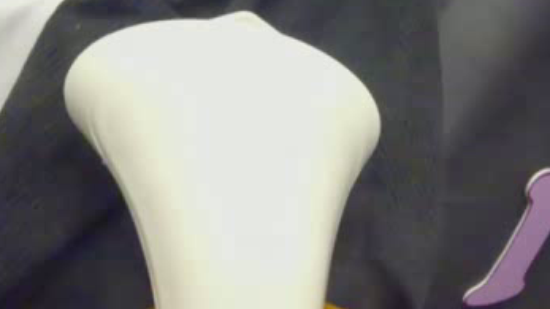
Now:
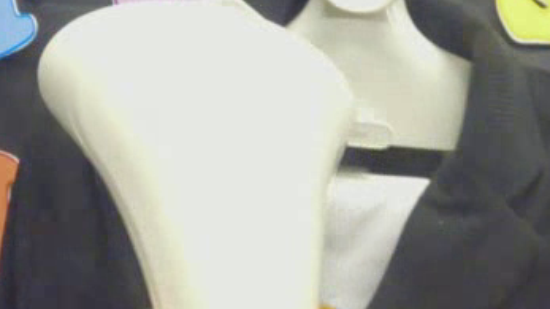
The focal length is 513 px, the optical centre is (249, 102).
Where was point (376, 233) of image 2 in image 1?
[13, 49]
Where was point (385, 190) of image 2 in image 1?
out of view
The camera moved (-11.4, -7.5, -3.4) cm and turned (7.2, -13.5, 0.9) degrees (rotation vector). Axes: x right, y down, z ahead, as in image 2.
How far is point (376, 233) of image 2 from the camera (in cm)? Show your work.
In image 1: (13, 49)
Lens distortion: too large to triangulate
Depth ≈ 24.8 cm
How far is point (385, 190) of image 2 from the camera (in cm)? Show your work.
In image 1: out of view, so can't triangulate
Depth ≈ 25.2 cm
